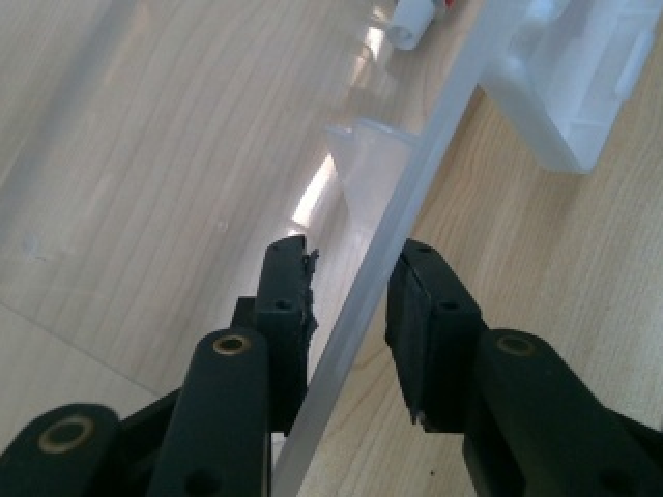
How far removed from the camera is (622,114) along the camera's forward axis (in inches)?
6.82

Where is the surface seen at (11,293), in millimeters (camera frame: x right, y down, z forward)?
(-144, 20, 192)

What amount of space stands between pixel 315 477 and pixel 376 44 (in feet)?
0.575

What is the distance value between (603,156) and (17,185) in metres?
0.250

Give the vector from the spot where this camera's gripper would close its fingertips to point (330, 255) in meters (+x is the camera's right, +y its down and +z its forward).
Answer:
(-0.003, -0.005, 0.064)

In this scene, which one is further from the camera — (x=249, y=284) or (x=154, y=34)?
(x=154, y=34)

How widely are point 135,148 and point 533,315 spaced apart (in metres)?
0.178

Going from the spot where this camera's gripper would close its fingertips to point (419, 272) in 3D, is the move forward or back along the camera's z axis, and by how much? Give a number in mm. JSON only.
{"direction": "back", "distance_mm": 25}

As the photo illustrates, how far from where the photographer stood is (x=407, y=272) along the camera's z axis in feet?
0.299

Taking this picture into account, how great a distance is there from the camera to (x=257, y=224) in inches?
7.26

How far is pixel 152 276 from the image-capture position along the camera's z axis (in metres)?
0.186

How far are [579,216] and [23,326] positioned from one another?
9.08 inches

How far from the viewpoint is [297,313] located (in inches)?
3.02

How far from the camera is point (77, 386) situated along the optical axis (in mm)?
181

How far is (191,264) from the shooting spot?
7.27 inches

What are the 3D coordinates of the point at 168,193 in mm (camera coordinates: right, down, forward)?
(-71, -24, 192)

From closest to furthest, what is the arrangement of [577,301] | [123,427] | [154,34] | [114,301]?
1. [123,427]
2. [577,301]
3. [114,301]
4. [154,34]

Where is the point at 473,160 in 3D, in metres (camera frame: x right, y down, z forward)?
(0.055, -0.034, 0.178)

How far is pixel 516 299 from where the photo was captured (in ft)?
0.545

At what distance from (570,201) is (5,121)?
0.255 m

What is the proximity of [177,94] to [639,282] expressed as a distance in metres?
0.198

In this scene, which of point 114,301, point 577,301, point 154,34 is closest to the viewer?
point 577,301

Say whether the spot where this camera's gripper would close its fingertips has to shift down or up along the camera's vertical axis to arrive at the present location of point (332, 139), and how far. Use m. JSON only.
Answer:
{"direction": "up", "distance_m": 0.052}

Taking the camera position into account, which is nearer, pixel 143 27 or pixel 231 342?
pixel 231 342

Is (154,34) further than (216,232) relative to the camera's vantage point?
Yes

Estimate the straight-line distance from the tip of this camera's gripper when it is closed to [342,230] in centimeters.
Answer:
6.7

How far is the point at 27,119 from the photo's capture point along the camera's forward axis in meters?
0.208
